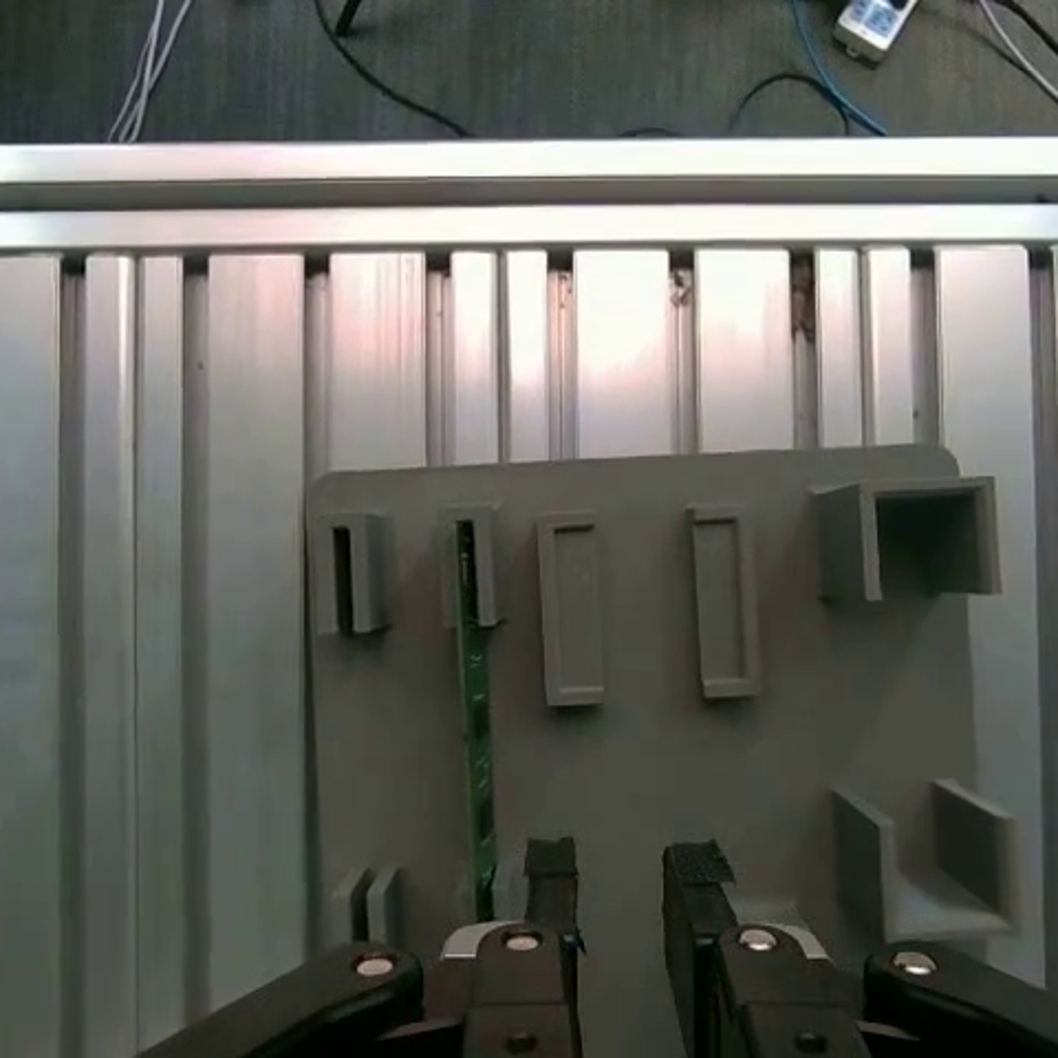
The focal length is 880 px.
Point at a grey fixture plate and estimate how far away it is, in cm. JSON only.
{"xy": [679, 721], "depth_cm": 27.2}
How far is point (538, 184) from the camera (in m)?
0.285
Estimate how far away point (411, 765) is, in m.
0.273
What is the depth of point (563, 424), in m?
0.286
